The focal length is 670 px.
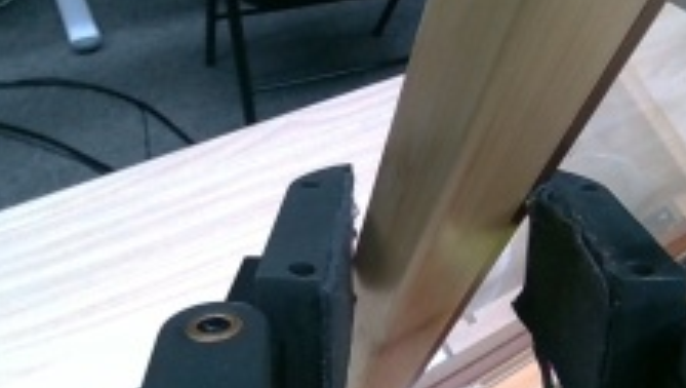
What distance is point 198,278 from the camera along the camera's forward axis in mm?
365

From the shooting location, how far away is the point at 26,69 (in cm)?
154.2

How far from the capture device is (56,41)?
5.331 ft

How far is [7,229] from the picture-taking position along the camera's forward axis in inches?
15.28

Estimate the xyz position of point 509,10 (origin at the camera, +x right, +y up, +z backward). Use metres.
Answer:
(0.016, 0.018, -0.063)

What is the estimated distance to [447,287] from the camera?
0.367 ft

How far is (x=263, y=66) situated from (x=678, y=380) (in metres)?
1.553

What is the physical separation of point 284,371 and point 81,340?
291 mm

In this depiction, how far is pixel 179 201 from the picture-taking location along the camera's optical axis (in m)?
0.406

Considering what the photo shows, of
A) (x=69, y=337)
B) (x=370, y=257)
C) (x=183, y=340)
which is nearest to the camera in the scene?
(x=183, y=340)

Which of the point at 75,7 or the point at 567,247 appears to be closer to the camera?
the point at 567,247

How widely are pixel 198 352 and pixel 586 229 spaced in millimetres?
49

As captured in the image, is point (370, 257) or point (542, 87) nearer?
point (542, 87)

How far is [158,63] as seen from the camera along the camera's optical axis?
157.0cm

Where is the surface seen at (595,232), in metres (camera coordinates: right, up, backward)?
(0.032, -0.005, -0.082)

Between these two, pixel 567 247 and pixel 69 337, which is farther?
pixel 69 337

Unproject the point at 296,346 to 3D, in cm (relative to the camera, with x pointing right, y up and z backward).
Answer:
(-0.5, -1.8, -7.9)

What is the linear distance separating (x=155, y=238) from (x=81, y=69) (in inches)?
51.06

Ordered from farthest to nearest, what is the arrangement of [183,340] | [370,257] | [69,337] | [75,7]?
[75,7] > [69,337] > [370,257] > [183,340]

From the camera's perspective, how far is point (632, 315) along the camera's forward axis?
7.2 cm

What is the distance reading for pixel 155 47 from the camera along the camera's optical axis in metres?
1.617

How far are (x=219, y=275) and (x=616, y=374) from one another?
30.9cm

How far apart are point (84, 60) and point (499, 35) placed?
5.421 ft
